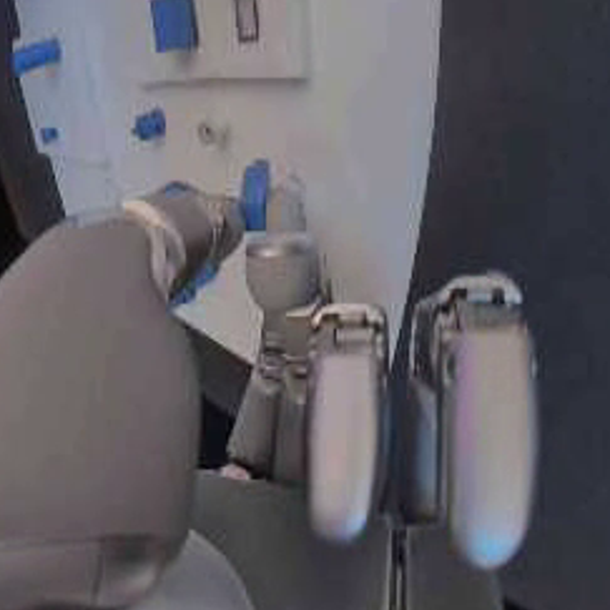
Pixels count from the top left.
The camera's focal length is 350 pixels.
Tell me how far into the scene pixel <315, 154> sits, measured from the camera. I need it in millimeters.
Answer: 149
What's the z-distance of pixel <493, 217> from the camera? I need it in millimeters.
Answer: 125
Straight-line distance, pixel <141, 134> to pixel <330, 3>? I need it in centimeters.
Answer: 12.9
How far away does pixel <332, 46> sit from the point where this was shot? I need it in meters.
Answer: 0.121
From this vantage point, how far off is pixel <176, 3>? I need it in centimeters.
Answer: 12.1
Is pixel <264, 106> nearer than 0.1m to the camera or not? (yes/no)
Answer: No.
